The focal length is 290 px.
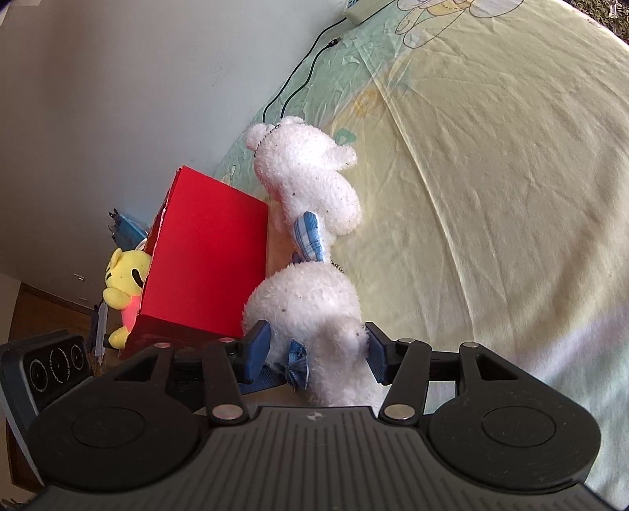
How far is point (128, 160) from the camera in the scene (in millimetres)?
728

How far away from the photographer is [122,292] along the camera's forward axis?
0.366m

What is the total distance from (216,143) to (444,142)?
0.679 meters

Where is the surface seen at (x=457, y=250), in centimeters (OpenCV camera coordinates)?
(8.0, -0.3, 15.3)

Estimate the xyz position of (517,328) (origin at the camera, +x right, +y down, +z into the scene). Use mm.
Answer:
(94, 35, 111)

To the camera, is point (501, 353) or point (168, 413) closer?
point (168, 413)

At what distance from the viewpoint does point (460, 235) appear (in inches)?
6.08

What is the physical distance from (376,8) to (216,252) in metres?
0.426

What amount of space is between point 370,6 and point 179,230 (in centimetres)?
42.4

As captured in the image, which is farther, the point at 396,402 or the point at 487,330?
the point at 487,330

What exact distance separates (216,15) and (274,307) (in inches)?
23.63

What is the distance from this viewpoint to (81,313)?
6.649 feet

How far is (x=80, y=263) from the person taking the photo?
1294mm

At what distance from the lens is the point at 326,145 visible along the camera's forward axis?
245 millimetres

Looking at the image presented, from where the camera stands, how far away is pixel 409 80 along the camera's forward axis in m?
0.230

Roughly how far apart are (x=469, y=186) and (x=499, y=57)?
119mm

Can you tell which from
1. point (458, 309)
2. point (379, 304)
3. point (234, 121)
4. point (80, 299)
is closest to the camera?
point (458, 309)

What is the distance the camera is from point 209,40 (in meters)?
0.461

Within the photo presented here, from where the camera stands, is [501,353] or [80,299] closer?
[501,353]

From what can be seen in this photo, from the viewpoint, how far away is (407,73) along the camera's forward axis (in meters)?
0.237

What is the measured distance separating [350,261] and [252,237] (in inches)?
6.19

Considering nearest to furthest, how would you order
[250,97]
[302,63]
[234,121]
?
[302,63]
[250,97]
[234,121]

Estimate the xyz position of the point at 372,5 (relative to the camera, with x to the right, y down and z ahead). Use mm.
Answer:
(87, -383, 322)
